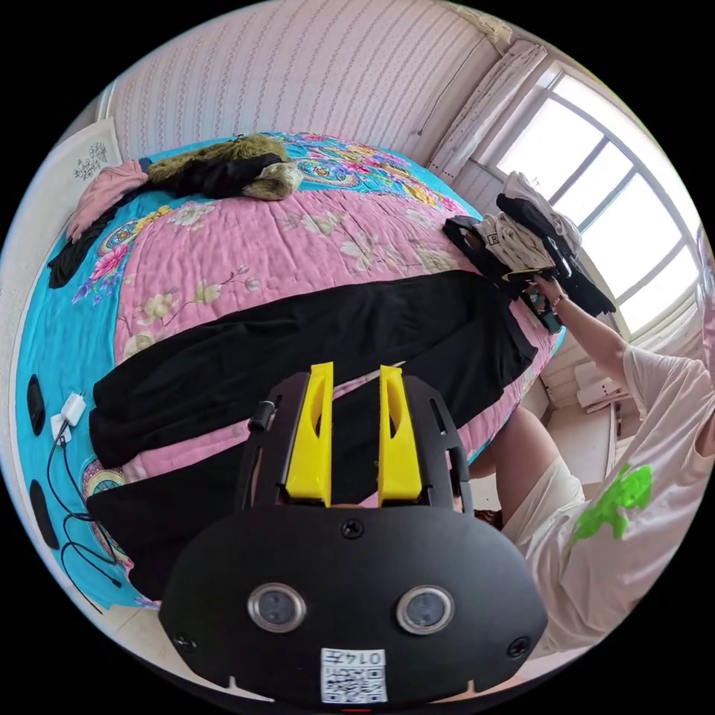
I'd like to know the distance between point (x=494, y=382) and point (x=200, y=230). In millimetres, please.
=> ~823 mm.
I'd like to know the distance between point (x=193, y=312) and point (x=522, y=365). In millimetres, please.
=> ~845 mm.
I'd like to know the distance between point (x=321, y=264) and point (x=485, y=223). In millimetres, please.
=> ~716 mm.
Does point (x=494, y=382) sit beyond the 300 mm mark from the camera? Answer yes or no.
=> Yes.
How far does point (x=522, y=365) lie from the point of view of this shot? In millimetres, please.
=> ~541 mm.
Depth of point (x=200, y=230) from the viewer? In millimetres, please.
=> ~362 mm.
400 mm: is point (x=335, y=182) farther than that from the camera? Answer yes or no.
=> Yes.
